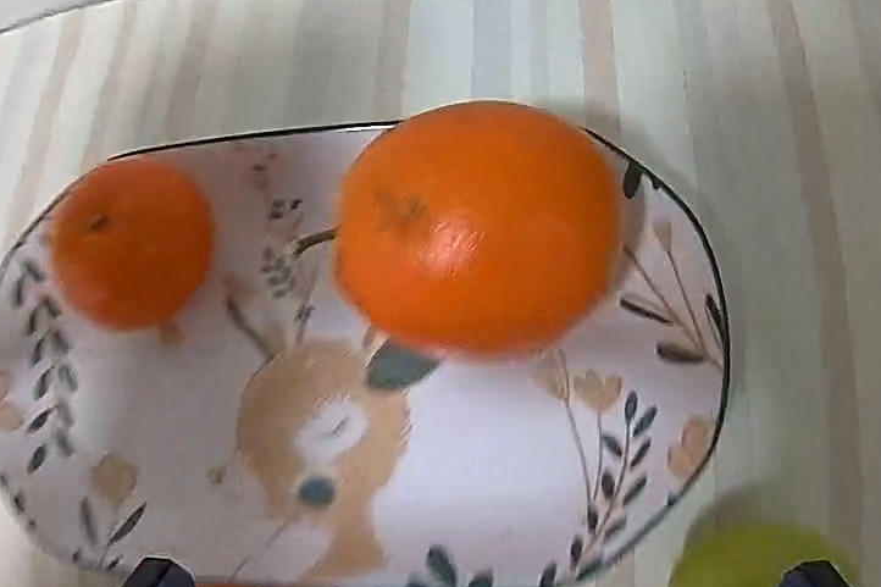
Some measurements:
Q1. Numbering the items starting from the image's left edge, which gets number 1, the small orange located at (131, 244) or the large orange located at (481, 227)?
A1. The small orange

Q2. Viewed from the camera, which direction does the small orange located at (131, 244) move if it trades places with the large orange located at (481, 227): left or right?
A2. Right

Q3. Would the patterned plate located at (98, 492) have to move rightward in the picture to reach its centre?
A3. Yes

